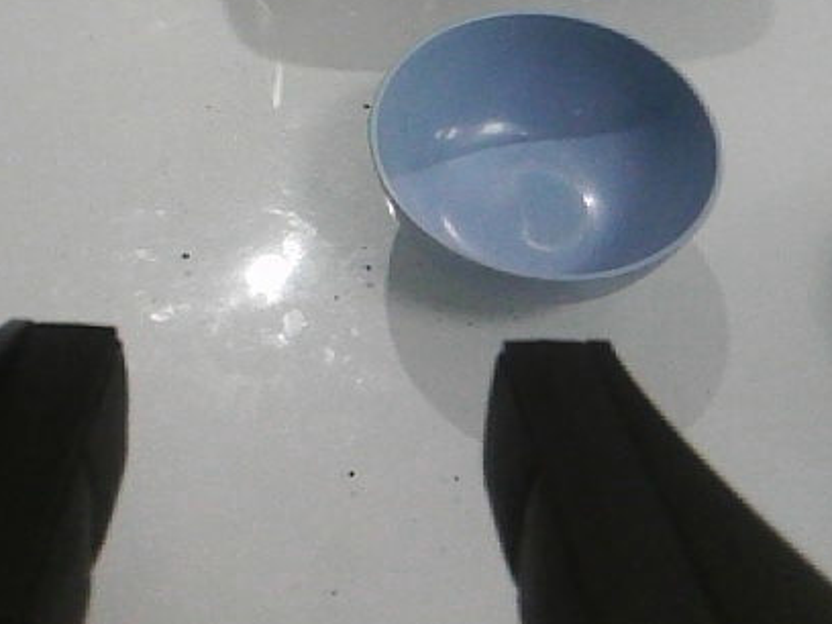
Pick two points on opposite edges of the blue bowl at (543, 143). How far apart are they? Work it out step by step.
Real size ~ 13.3 cm
Edge pixels: (372, 147), (718, 147)
Apparent size = 718 - 372 = 346 px
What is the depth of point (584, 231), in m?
0.426
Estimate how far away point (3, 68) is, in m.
0.497
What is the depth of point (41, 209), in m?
0.445
